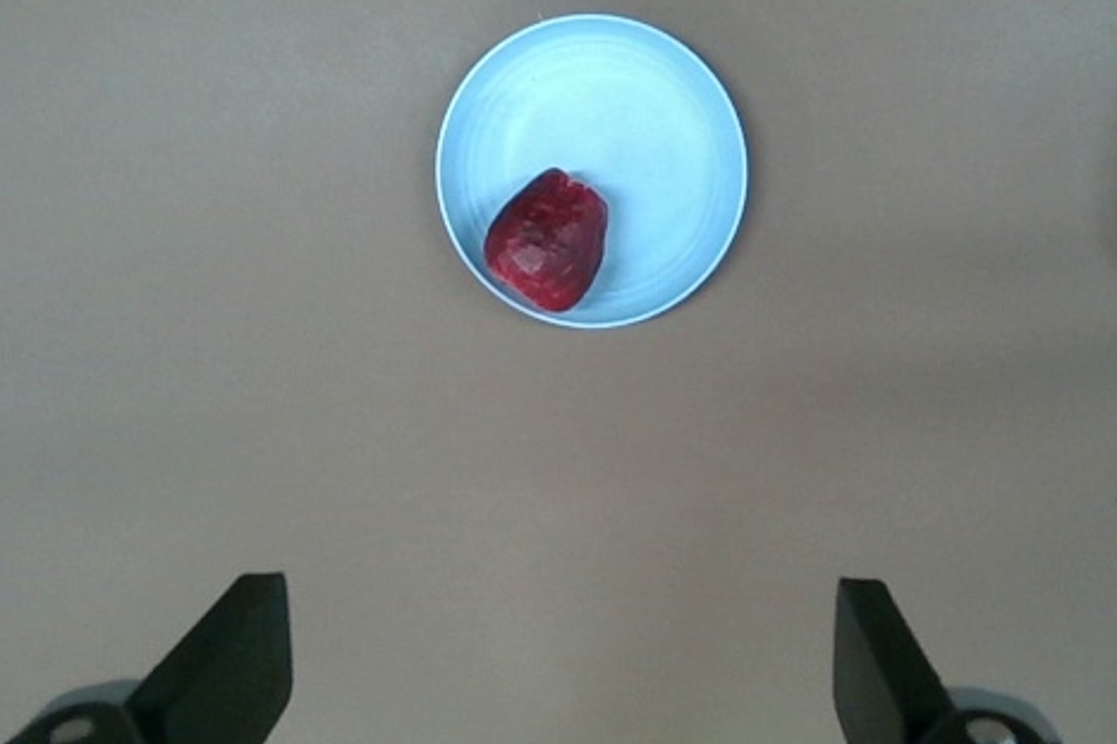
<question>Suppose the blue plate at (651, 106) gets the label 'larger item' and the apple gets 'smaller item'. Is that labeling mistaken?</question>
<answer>no</answer>
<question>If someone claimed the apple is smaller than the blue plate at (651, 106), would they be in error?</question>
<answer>no</answer>
